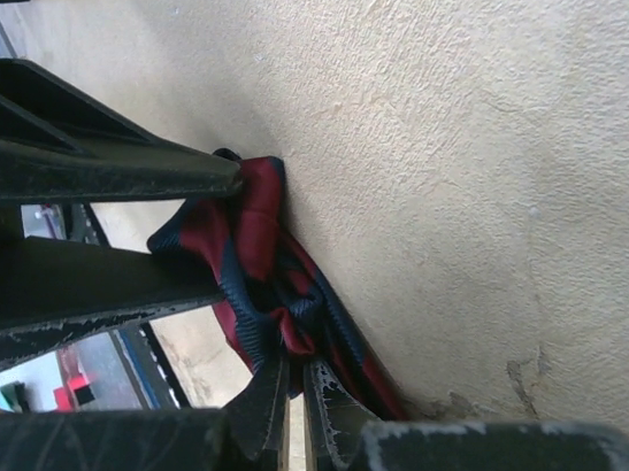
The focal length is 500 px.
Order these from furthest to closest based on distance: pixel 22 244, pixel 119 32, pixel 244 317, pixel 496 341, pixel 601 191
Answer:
pixel 119 32, pixel 22 244, pixel 244 317, pixel 496 341, pixel 601 191

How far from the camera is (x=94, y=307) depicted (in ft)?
0.419

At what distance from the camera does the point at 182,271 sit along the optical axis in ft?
0.487

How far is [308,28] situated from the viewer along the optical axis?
115 mm

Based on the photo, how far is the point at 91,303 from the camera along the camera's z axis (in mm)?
129

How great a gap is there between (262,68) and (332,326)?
0.241 feet

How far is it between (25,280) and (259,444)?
95mm

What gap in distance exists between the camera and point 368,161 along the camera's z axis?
0.113 metres

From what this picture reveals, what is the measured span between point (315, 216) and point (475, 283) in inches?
2.04

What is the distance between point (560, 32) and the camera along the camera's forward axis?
0.071 meters

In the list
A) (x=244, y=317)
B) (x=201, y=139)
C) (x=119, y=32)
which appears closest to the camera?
(x=244, y=317)

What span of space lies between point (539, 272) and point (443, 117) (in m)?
0.032

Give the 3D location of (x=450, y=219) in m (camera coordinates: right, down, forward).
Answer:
(0.027, -0.003, 0.099)

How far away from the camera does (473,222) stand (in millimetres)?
94

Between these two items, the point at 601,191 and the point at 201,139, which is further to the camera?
the point at 201,139

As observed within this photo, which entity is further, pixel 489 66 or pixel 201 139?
pixel 201 139

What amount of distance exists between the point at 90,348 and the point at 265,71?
589 millimetres

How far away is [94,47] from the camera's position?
0.842ft

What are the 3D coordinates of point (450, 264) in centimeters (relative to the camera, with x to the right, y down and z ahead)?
(2.8, 0.6, 10.2)

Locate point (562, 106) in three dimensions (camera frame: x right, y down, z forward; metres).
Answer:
(0.037, -0.019, 0.074)

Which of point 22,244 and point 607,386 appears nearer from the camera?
point 607,386

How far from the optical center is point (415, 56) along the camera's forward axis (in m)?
0.093

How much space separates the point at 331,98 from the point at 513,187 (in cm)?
4.9
